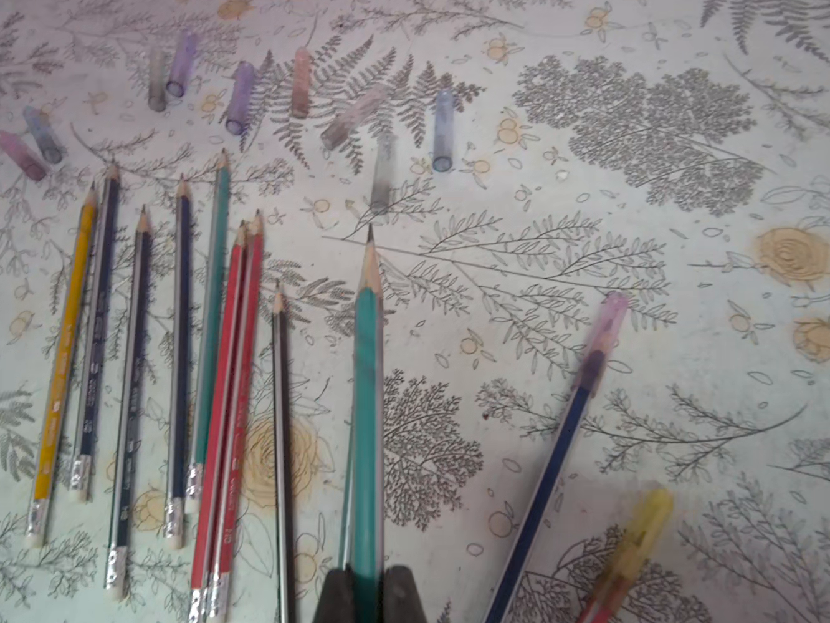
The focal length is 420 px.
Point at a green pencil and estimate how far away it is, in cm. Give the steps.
Location: (214, 285)
Endpoints: (193, 512), (227, 157)
Apparent size = √((227 − 193)² + (512 − 157)²) = 357 px
Physical size ≈ 17.9 cm
Distance = focal length × physical size ÷ apparent size = 420 × 17.9 ÷ 357 = 21.1 cm
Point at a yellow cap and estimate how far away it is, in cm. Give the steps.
Location: (654, 509)
Endpoints: (619, 576), (665, 488)
Apparent size = √((665 − 619)² + (576 − 488)²) = 99 px
Physical size ≈ 3.6 cm
Distance = focal length × physical size ÷ apparent size = 420 × 3.6 ÷ 99 = 15.3 cm
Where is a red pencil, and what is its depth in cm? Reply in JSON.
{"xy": [238, 410], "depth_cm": 19.0}
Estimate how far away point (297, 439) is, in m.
0.188
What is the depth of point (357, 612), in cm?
8.8
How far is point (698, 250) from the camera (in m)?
0.199
